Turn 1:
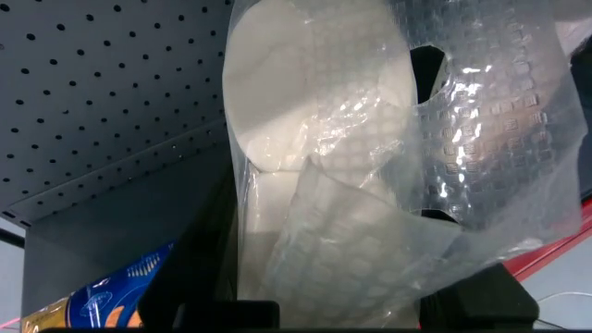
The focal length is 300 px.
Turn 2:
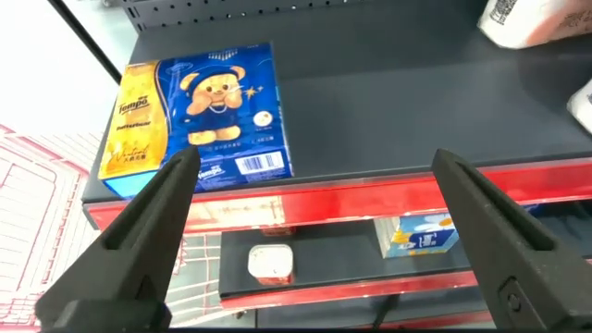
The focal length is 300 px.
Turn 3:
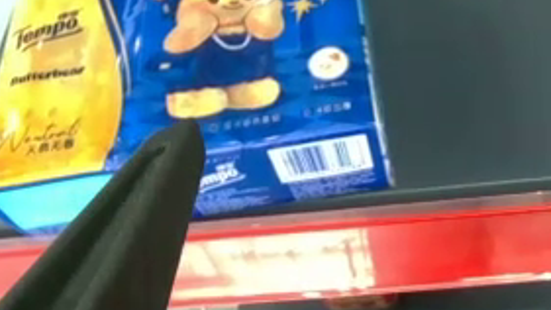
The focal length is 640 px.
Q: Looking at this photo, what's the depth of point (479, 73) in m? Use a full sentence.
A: Point (479, 73) sits 0.304 m from the camera.
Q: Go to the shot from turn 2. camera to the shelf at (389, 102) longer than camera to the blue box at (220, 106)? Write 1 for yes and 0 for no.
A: 1
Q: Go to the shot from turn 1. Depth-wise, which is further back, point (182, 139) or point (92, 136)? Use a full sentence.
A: Comparing point (182, 139) with point (92, 136), the object at greater depth is point (182, 139).
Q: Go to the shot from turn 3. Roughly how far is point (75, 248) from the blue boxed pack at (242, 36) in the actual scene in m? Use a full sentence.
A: Taking depth into account, point (75, 248) and the blue boxed pack at (242, 36) are 0.194 m apart.
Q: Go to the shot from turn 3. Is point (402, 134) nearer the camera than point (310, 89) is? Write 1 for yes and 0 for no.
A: 0
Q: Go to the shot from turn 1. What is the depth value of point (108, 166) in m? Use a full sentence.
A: The depth of point (108, 166) is 0.372 m.
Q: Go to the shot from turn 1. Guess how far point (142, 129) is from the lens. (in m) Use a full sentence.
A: The range from the camera to point (142, 129) is 0.362 m.
